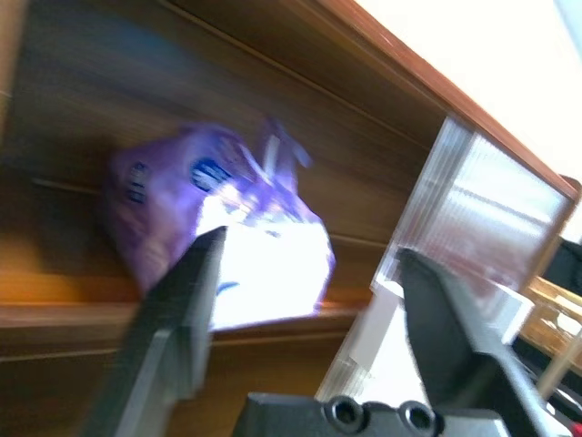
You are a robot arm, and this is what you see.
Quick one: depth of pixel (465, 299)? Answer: 9 centimeters
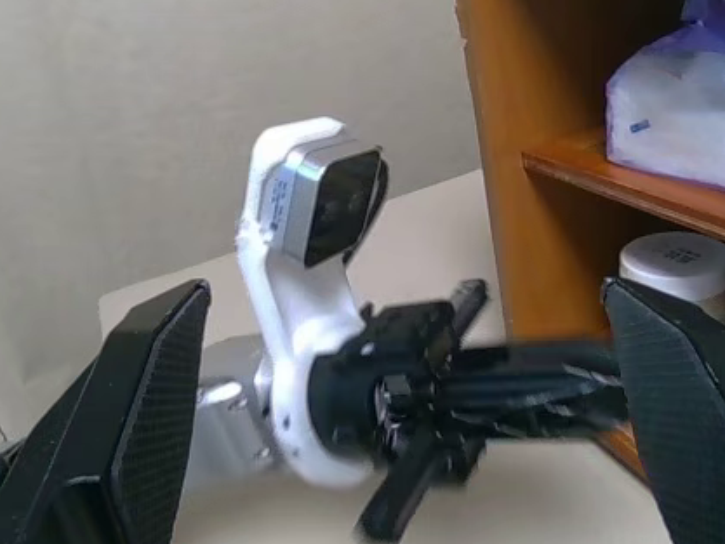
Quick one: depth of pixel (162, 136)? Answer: 84 centimeters
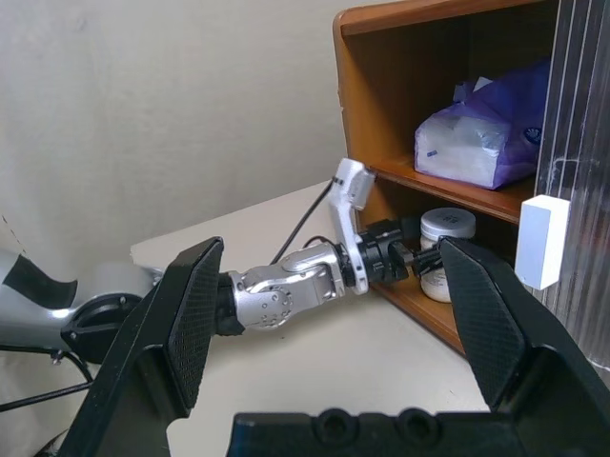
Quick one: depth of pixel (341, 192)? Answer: 34 centimeters
